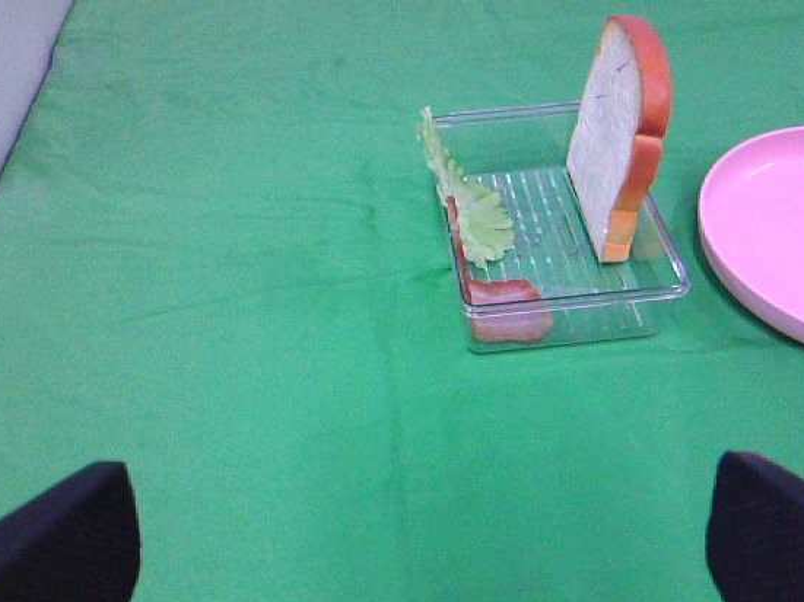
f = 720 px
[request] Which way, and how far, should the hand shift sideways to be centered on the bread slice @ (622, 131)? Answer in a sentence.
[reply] Relative to the jaws, the side-to-side position of the bread slice @ (622, 131) is 0.125 metres right.
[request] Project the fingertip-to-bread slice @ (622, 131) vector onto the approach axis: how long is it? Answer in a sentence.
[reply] In the pointing direction, the distance still to close between the jaws and the bread slice @ (622, 131) is 0.342 metres.
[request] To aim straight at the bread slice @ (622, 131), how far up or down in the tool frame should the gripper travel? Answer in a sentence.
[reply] The tool-frame vertical offset from the gripper line to the bread slice @ (622, 131) comes out to 0.023 metres up.
